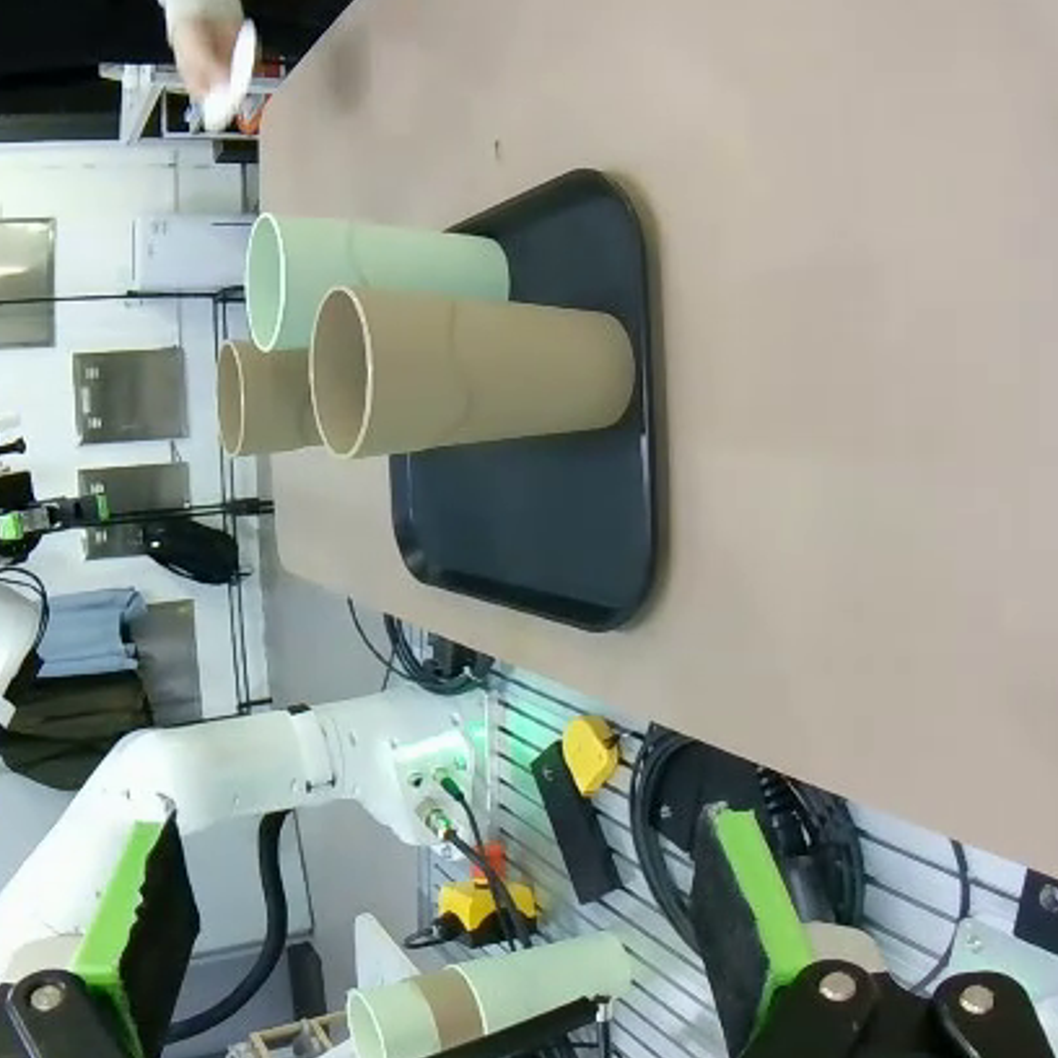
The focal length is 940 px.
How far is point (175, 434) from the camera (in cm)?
424.0
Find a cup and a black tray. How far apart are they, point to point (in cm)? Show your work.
Cup: at (299, 258), depth ≈ 52.2 cm
Black tray: at (535, 525), depth ≈ 60.5 cm
Offset across the image ≈ 21.0 cm
Depth offset = 60.5 - 52.2 = 8.3 cm
Distance = √(offset across the image² + depth offset²) = √(21.0² + 8.3²) = 22.6 cm
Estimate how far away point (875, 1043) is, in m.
0.089
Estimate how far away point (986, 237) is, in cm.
28.9
